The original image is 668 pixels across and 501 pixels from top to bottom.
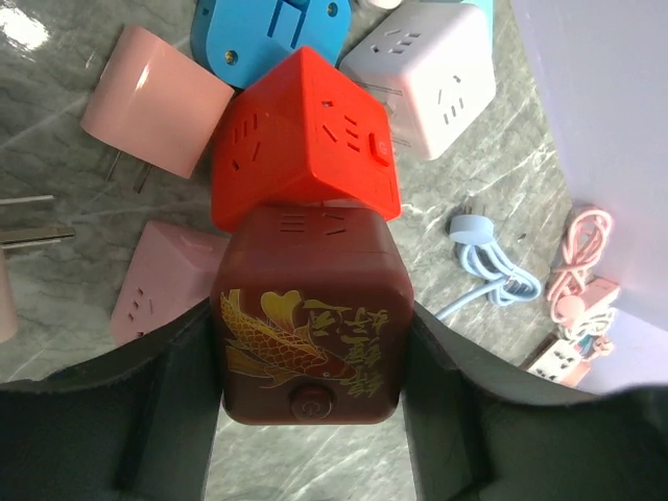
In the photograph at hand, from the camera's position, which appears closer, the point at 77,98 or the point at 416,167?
the point at 77,98

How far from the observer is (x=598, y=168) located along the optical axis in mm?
435

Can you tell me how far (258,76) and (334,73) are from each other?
3.5cm

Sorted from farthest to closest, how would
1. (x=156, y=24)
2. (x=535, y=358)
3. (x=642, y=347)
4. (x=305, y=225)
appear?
(x=642, y=347)
(x=535, y=358)
(x=156, y=24)
(x=305, y=225)

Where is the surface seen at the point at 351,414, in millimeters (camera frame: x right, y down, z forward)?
(6, 50, 126)

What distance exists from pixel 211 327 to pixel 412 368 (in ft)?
0.195

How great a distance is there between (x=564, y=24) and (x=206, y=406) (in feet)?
1.109

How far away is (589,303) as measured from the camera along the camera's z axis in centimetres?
70.8

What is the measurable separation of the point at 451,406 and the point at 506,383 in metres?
0.014

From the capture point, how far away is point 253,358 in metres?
0.115

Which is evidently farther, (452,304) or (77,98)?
(452,304)

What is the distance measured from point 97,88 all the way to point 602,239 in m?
0.580

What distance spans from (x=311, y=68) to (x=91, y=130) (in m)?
0.085

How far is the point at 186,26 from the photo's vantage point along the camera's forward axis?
0.550ft

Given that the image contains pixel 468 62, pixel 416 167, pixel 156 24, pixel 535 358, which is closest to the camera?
pixel 156 24

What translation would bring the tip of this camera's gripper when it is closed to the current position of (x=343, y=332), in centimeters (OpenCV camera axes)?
(0.9, 0.4, -3.6)

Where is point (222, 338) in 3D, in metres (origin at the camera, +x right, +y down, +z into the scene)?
(-0.030, 0.024, 0.112)

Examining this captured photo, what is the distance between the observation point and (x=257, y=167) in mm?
158

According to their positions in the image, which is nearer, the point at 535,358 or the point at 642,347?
the point at 535,358

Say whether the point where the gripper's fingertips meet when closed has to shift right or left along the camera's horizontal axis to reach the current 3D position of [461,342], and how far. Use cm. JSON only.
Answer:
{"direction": "right", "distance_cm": 3.7}

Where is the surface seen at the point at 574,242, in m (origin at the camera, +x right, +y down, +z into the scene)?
(0.329, -0.014, 0.551)

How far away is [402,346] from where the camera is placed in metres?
0.117

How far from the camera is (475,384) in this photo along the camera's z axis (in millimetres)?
70

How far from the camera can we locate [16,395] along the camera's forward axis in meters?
0.048

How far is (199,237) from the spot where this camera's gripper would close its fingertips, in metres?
0.076

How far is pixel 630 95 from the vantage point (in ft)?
1.037

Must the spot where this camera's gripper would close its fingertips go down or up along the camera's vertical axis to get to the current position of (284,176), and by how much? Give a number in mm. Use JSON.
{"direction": "up", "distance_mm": 45}
